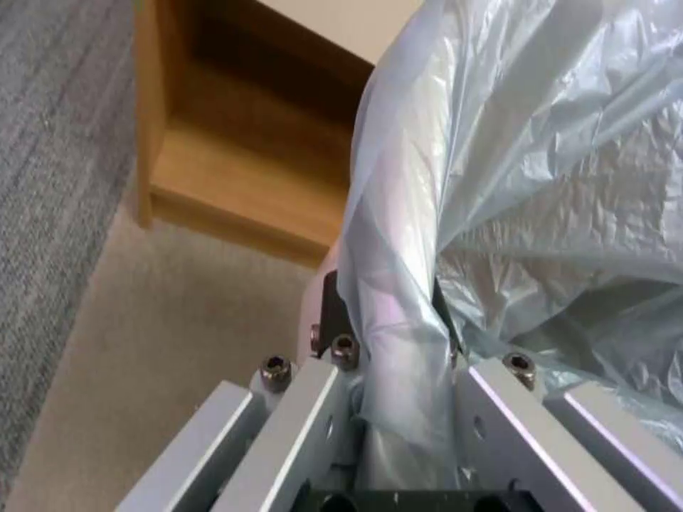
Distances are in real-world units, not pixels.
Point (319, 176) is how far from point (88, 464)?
37.3 cm
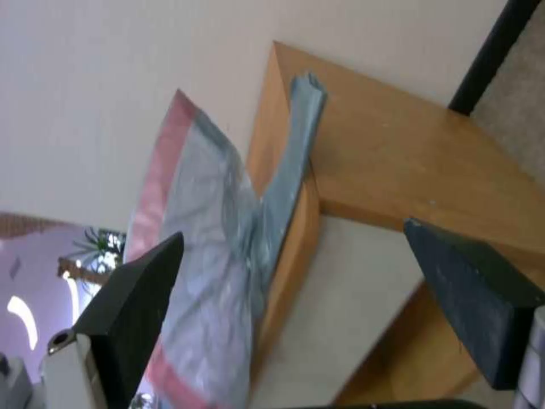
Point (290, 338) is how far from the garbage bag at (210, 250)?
14.2 cm
